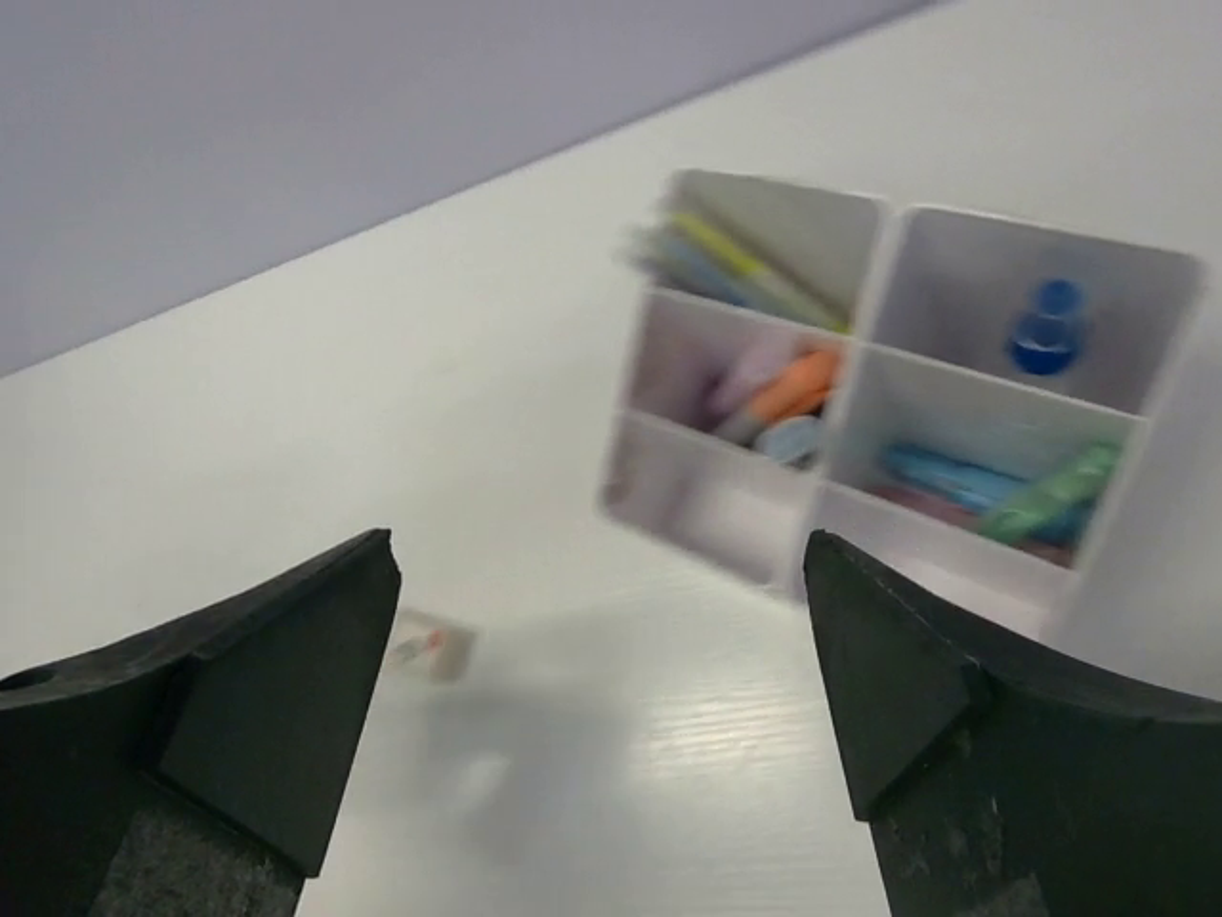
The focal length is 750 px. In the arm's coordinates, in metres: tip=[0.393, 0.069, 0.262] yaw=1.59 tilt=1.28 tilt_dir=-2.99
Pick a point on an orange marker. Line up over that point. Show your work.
Orange marker: pixel (804, 383)
Where the gripper would land: (829, 667)
Offset right in the image ≈ 0.019 m (measured parallel to the ground, though from here the point appears left of the landing spot)
Offset up in the image ≈ 0.097 m
Image right, in the arm's axes = (cos(yaw), sin(yaw)) = (cos(1.59), sin(1.59)) = (-0.019, 1.000)
Image up, in the arm's axes = (-sin(yaw), cos(yaw)) = (-1.000, -0.019)
Move = offset right × image right + offset up × image up = 0.019 × (-0.019, 1.000) + 0.097 × (-1.000, -0.019) = (-0.097, 0.017) m
New position = tip + move = (0.393, 0.069) + (-0.097, 0.017) = (0.296, 0.086) m
Distance to move = √((-0.097)² + 0.017²) = 0.098 m
Already lined up (within 0.02 m)? 0.098 ≥ 0.02, so no
